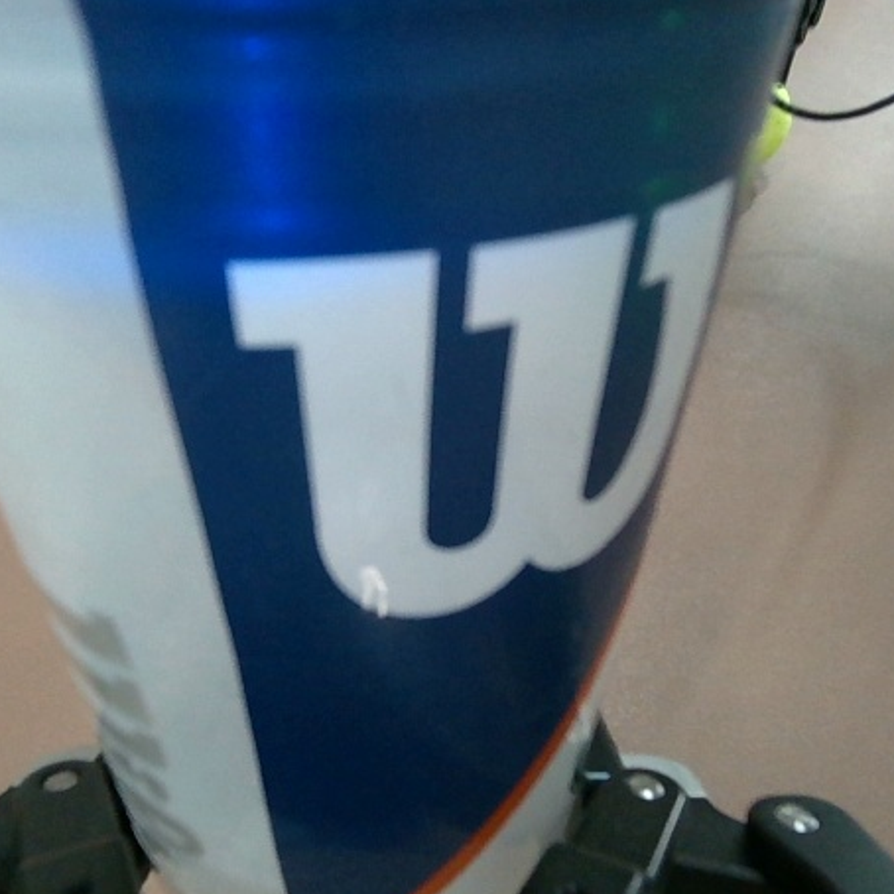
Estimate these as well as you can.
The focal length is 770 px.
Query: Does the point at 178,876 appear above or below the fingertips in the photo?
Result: Below
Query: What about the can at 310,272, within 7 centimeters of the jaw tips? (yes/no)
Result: No
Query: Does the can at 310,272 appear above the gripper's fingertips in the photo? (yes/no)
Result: Yes
